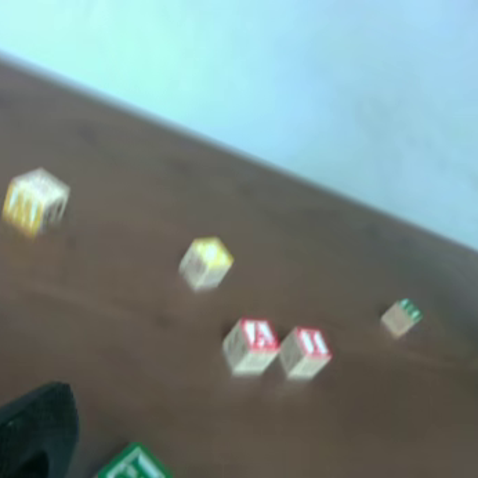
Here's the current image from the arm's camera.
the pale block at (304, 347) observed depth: 14.5 in
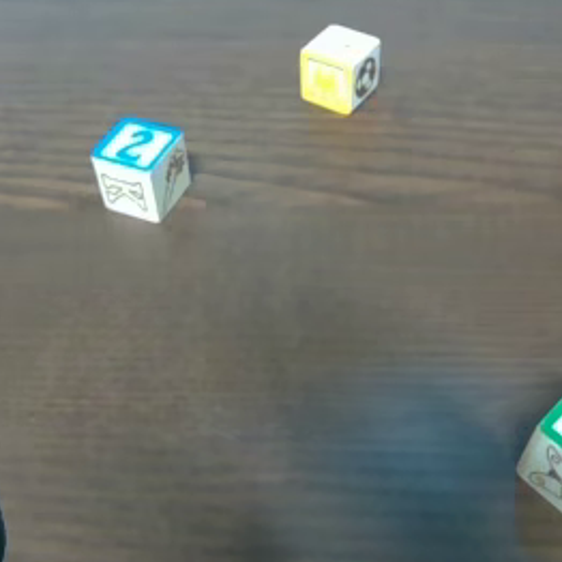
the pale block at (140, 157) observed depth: 11.3 in
